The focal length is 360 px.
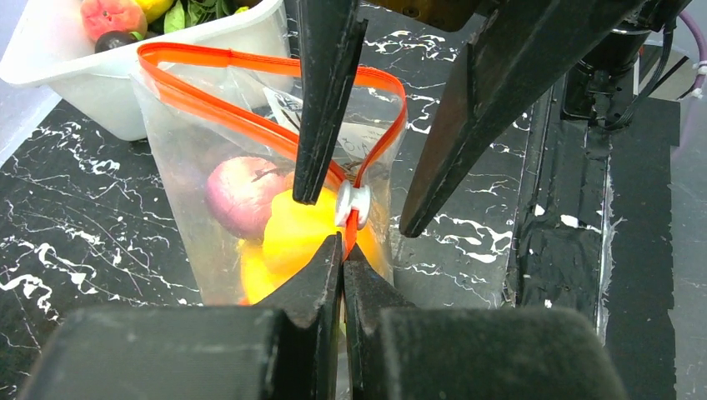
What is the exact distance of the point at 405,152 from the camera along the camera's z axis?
0.42m

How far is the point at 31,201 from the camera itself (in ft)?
1.58

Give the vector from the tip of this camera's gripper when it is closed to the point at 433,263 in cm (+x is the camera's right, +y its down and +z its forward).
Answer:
(8.7, 4.1, 20.5)

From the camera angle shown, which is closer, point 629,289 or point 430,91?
point 629,289

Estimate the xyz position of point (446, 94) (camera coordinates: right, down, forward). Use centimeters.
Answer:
(3.4, -3.8, 12.4)

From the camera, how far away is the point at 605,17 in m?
0.08

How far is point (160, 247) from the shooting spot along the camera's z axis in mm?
414

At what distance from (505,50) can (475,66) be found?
20 mm

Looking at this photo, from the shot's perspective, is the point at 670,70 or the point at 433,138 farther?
the point at 670,70

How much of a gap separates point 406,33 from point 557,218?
0.33 m

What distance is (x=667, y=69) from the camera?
0.42 m

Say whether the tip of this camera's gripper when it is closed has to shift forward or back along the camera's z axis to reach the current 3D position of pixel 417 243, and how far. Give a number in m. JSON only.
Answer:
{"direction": "forward", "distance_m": 0.218}

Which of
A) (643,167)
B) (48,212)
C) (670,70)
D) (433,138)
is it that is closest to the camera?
(433,138)

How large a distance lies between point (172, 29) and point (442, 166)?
1.802ft

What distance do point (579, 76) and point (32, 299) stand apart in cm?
69.1

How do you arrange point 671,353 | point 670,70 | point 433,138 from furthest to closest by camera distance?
1. point 670,70
2. point 671,353
3. point 433,138

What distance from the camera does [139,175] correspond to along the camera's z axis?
1.548ft

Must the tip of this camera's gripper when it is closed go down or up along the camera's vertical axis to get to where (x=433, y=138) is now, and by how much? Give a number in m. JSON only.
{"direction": "up", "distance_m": 0.041}

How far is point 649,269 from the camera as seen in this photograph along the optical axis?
0.32m

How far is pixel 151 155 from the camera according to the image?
48.6 centimetres

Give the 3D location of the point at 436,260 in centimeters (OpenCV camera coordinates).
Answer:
(8.8, 5.6, 35.6)

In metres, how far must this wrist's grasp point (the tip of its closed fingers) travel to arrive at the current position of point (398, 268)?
0.22

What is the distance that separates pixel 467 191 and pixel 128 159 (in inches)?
17.44

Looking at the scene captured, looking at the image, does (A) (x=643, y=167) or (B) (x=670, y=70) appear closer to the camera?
(A) (x=643, y=167)

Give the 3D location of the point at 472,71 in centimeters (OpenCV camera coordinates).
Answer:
(3.7, -4.0, 10.7)

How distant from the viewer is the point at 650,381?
0.922ft

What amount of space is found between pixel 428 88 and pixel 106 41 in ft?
1.38
